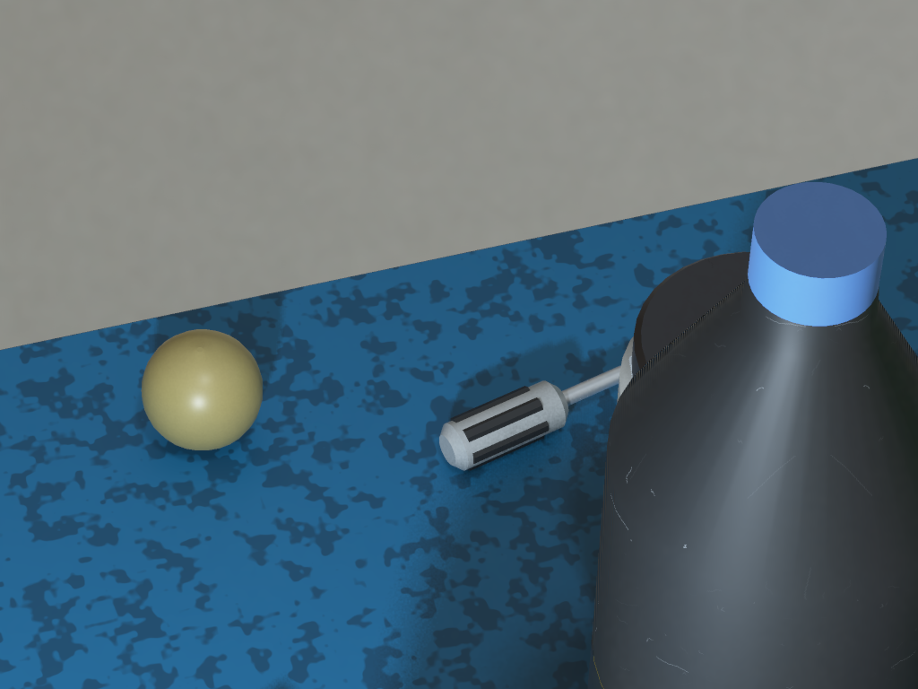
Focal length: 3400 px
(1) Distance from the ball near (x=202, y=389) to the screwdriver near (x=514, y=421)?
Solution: Looks like 4.1 inches.
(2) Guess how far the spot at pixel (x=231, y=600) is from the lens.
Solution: Depth: 42.7 inches.
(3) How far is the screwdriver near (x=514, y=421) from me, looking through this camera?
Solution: 43.9 inches from the camera.
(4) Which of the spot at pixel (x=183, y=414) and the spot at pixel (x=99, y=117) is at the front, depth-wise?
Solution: The spot at pixel (x=183, y=414) is closest.
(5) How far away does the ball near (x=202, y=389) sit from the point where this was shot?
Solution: Estimated at 43.1 inches.
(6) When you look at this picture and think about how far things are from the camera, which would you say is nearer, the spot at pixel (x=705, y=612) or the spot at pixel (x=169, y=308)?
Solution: The spot at pixel (x=705, y=612).
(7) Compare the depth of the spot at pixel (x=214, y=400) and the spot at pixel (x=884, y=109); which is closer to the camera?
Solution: Closer: the spot at pixel (x=214, y=400)
